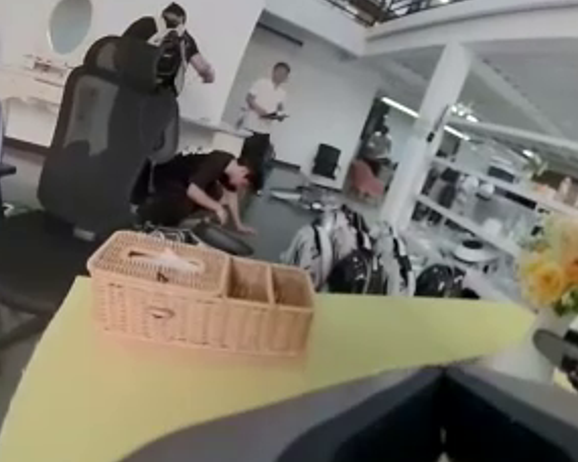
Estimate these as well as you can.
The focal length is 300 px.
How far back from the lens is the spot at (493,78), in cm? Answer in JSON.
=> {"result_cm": 310.5}
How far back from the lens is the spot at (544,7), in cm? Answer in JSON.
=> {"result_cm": 144.6}
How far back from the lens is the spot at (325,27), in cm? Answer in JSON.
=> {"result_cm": 422.0}
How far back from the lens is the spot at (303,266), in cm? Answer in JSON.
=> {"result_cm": 210.7}
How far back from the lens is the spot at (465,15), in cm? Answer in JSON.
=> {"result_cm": 224.4}
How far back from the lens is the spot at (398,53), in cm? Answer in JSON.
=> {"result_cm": 361.0}
